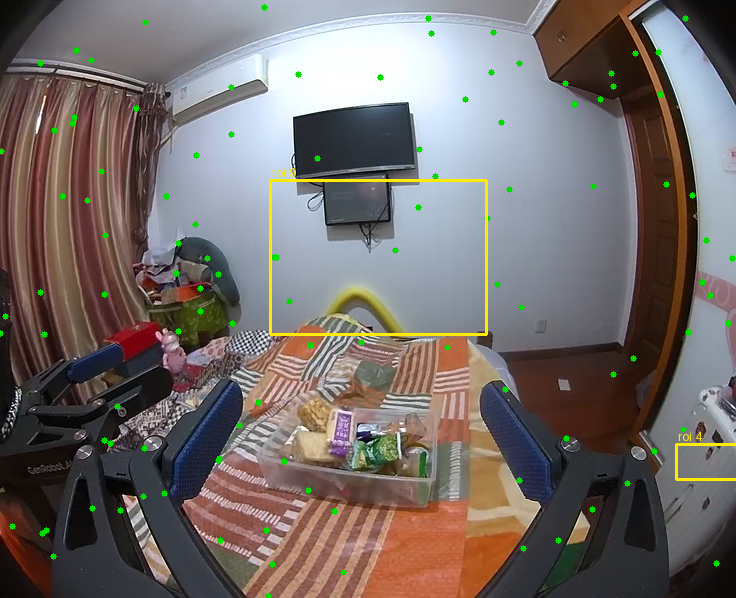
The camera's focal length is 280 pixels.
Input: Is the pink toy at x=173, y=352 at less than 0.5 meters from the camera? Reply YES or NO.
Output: NO.
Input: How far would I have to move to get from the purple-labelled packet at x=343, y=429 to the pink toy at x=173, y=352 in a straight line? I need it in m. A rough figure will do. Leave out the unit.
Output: 1.1
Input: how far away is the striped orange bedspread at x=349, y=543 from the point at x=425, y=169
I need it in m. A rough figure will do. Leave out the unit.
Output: 1.7
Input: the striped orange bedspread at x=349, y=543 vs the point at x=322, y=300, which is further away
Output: point at x=322, y=300
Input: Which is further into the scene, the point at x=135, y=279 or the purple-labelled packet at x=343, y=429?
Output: point at x=135, y=279
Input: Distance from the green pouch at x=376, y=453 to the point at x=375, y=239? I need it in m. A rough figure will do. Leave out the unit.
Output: 1.5
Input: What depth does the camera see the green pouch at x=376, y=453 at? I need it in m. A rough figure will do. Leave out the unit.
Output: 0.3
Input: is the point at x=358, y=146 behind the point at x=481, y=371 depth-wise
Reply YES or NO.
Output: YES.
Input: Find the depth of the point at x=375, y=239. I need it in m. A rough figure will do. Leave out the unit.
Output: 1.7
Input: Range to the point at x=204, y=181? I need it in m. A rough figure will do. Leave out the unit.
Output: 1.8
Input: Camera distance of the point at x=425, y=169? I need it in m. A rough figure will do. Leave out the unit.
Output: 1.5
